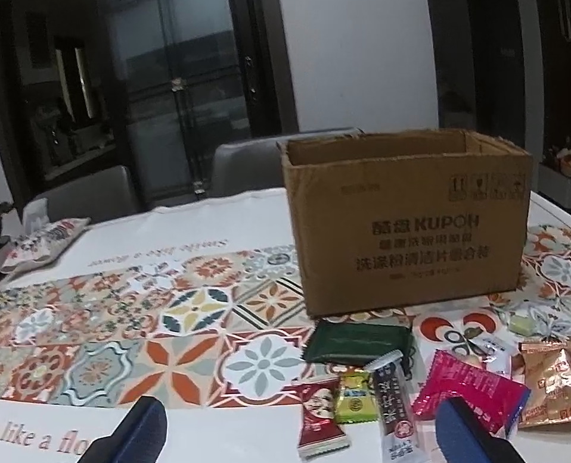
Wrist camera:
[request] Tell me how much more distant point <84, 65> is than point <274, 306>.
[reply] 282.8 centimeters
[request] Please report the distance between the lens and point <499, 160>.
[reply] 28.1 centimeters
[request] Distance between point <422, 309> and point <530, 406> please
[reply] 15.8 centimeters
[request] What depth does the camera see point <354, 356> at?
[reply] 28.2 centimeters
